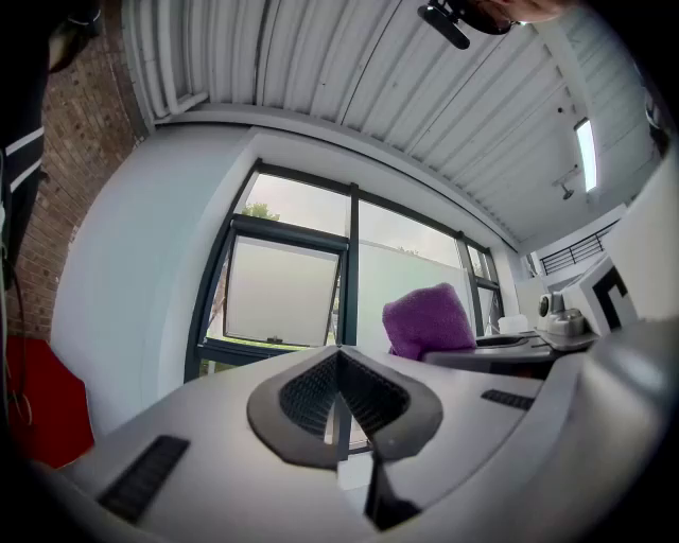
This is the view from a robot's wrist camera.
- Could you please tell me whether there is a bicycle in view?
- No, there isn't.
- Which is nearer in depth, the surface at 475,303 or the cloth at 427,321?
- The nearer to the camera, of the surface at 475,303 and the cloth at 427,321, is the cloth at 427,321.
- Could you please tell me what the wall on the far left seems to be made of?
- Brick
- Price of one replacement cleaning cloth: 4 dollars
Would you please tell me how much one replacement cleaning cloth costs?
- One replacement cleaning cloth costs 4 dollars.
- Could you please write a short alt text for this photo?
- A fisheye view past a gripper shows a purple cloth near large dark-framed windows.
